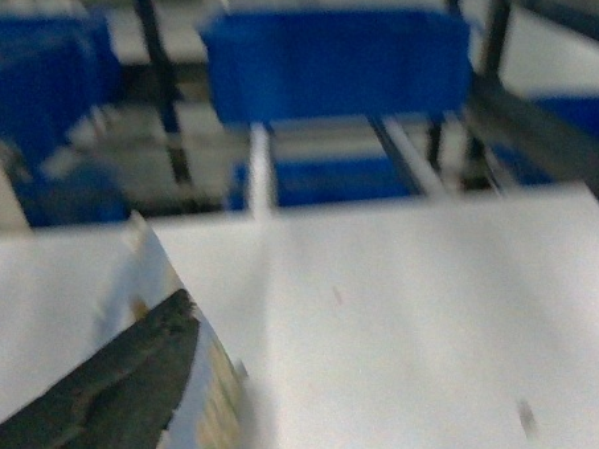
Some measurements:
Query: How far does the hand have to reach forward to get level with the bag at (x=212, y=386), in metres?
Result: 0.127
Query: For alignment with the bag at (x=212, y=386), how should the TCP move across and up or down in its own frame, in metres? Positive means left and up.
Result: 0.097, -0.178
